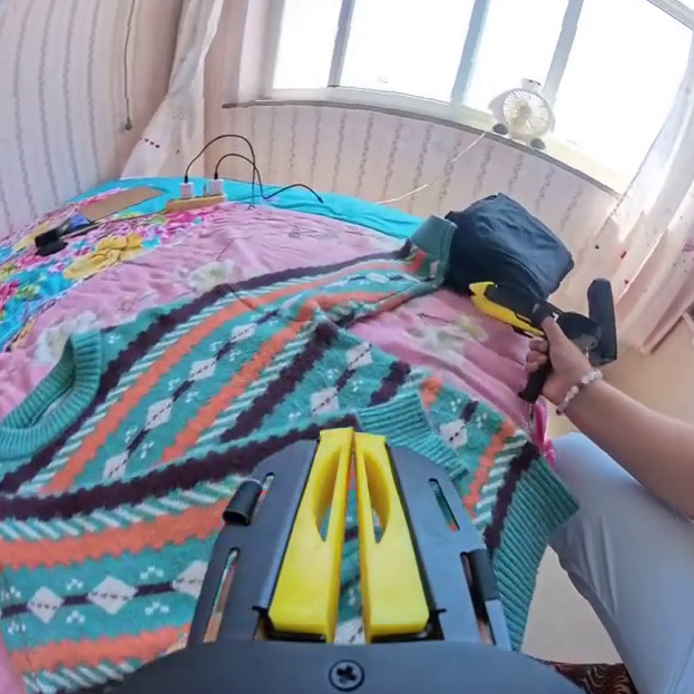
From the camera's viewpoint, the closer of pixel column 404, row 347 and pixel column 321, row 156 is pixel column 404, row 347.
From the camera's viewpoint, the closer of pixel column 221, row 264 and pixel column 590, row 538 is pixel column 590, row 538.
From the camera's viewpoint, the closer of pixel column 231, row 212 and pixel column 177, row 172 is pixel column 231, row 212.
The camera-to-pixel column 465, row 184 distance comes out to 1569 millimeters.
